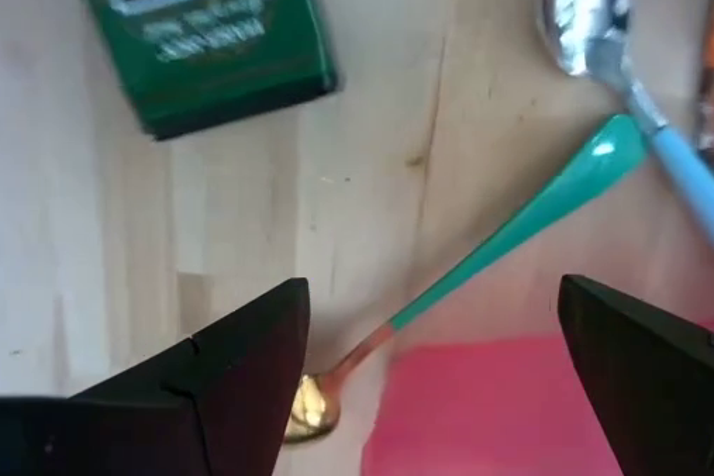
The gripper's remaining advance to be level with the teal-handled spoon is 2.0 inches.
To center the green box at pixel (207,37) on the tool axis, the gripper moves 2.4 inches to the left and 2.3 inches up.
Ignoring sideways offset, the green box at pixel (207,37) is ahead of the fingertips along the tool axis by 1.3 inches.
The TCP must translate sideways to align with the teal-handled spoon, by 1.2 inches to the right.
